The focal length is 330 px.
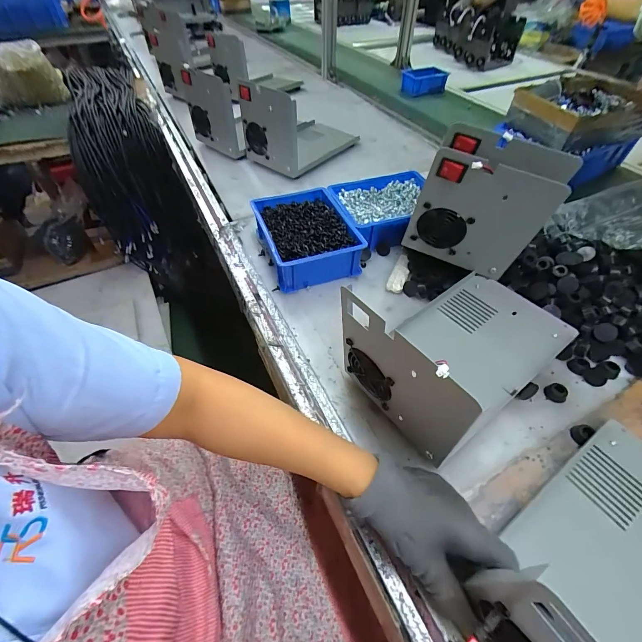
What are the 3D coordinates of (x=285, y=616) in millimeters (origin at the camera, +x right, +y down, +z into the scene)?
(-43, 355, 401)

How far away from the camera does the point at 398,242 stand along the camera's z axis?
0.587 metres

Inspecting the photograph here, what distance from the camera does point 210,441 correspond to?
1.069 ft

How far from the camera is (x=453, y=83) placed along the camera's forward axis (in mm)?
1476

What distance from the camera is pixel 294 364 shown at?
0.452m

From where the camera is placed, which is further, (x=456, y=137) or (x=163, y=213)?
(x=163, y=213)

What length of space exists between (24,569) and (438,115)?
1280 millimetres

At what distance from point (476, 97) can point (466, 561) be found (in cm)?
142.3

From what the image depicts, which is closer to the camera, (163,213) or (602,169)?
(602,169)

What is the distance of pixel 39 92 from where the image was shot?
976mm

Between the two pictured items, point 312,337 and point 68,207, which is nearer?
point 312,337

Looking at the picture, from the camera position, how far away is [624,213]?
1.787 feet

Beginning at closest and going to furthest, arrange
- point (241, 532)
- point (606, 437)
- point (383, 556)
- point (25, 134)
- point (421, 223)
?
1. point (383, 556)
2. point (606, 437)
3. point (241, 532)
4. point (421, 223)
5. point (25, 134)

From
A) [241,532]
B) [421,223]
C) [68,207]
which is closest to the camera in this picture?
[241,532]

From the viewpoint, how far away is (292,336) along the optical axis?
0.481 meters

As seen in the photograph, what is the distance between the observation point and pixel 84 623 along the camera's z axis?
7.47 inches

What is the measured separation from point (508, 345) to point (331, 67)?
1336mm

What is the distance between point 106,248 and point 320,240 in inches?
40.81

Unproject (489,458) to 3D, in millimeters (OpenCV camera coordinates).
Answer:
(185, 151, 366)

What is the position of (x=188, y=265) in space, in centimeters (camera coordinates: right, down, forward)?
(-51.4, -21.3, 128.9)

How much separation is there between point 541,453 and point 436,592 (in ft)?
0.668

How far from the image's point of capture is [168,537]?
0.357 m

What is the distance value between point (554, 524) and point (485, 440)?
0.091 metres
